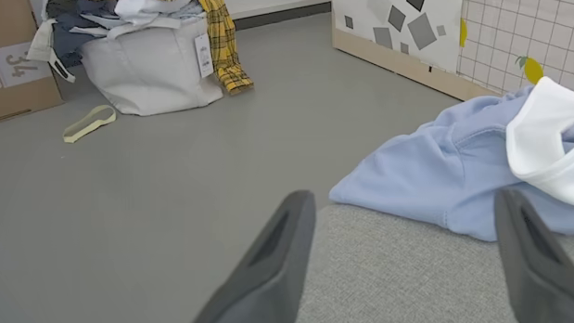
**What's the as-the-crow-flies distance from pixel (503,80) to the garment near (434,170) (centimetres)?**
94 centimetres

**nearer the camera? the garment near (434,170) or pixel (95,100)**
The garment near (434,170)

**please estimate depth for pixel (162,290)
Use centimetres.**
82 centimetres

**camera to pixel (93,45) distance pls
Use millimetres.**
1217 millimetres

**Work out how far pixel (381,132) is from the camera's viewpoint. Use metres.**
1.18 metres

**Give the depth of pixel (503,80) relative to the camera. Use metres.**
1.13 metres

